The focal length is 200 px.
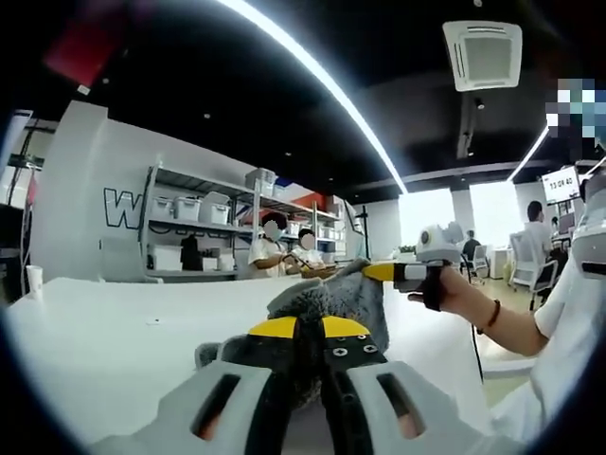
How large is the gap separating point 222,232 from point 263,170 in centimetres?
113.9

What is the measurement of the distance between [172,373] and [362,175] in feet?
16.32

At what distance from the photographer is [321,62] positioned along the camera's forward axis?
5.440 feet

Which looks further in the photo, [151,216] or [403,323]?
[151,216]

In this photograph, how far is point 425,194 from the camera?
5.18 metres

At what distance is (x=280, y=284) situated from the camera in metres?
1.11

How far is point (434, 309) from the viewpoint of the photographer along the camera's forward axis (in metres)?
0.28

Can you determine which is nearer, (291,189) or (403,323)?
(403,323)

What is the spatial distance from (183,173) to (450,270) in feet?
8.04

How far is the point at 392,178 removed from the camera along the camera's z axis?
4833 millimetres

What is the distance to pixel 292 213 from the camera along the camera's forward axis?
13.345ft

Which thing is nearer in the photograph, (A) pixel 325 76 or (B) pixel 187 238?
(A) pixel 325 76

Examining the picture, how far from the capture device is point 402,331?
34.8cm

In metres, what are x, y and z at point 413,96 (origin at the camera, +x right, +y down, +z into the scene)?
(1.475, -1.810, 2.041)

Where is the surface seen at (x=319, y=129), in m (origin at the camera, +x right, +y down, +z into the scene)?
(0.201, -1.529, 2.873)

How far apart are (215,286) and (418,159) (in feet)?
14.88

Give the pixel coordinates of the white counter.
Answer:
(104, 332)

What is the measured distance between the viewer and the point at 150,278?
51.71 inches
